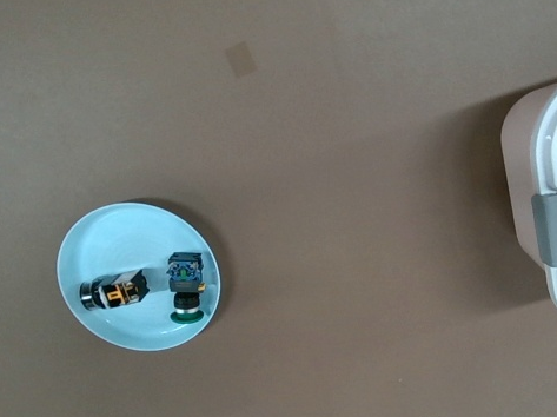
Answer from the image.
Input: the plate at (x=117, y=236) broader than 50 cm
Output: No
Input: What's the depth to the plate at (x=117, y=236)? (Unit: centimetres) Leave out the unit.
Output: 52.2
